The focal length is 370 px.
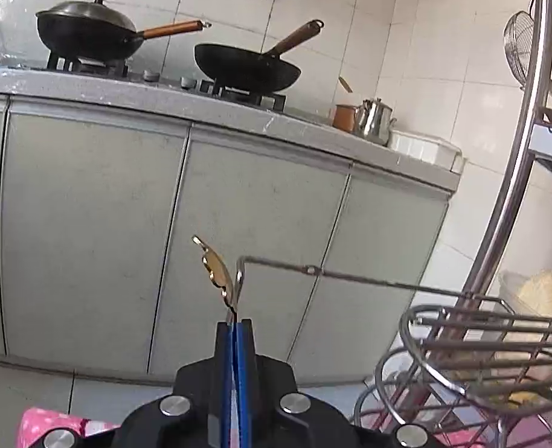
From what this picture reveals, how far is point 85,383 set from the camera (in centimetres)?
85.6

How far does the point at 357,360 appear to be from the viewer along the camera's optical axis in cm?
116.1

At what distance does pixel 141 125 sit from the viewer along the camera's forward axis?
0.703 meters

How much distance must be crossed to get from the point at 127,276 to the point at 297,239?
1.361 feet

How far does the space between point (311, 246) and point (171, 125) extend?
44.7cm

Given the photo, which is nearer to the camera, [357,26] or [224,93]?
[224,93]

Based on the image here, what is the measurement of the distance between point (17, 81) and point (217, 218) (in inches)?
21.01

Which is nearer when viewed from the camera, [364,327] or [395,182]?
[395,182]

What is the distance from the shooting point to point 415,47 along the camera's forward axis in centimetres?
124.8

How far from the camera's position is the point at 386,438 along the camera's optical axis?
7.0cm

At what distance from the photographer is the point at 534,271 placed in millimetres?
747

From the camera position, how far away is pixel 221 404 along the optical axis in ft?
0.260

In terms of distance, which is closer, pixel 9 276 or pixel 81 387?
pixel 9 276

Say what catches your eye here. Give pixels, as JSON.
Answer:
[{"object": "wire rack", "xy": [504, 361]}, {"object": "thin gold-handled utensil", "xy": [215, 271]}]

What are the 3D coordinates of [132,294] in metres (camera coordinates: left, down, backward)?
(0.334, 0.165, -0.817)

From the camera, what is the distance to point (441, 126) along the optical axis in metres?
1.115

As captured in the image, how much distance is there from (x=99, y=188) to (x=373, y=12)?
1.300 m

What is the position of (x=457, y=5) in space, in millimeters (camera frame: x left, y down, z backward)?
(-658, -762, -1032)
